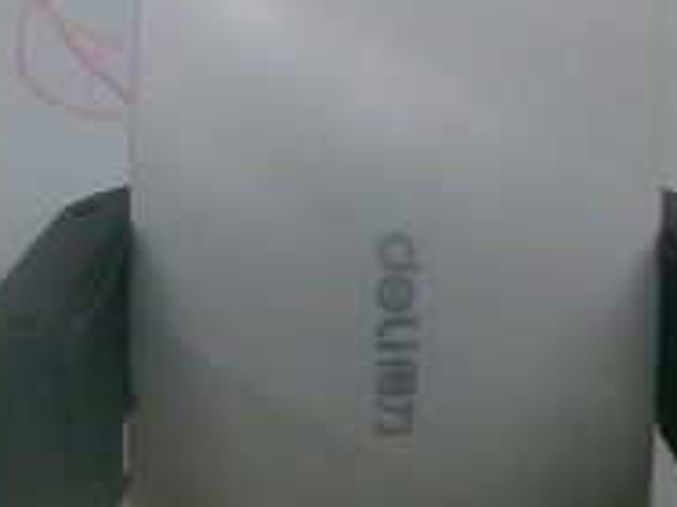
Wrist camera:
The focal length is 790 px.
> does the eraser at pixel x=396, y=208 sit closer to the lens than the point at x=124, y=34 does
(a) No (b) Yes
b
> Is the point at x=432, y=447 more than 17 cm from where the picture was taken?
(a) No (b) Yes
a
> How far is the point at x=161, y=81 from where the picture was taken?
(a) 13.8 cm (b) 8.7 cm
b
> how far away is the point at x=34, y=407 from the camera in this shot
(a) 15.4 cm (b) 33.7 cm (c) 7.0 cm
c
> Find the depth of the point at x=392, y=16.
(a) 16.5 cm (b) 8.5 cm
b
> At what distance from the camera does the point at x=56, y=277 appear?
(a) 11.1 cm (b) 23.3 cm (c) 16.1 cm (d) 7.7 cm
d
